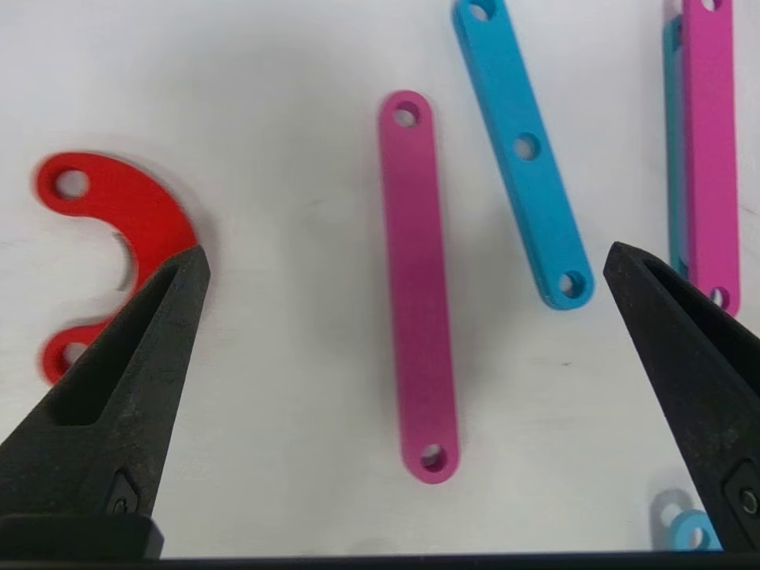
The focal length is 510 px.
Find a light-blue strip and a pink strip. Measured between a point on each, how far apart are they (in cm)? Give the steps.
Light-blue strip: at (524, 150), depth ≈ 18.1 cm
Pink strip: at (417, 286), depth ≈ 16.6 cm
Gap in the image plane ≈ 6.2 cm
Depth gap = 18.1 - 16.6 = 1.5 cm
Straight-line distance = √(gap in the image plane² + depth gap²) = √(6.2² + 1.5²) = 6.4 cm
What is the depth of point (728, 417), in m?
0.079
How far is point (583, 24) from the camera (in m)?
0.195
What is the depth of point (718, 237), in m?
0.187
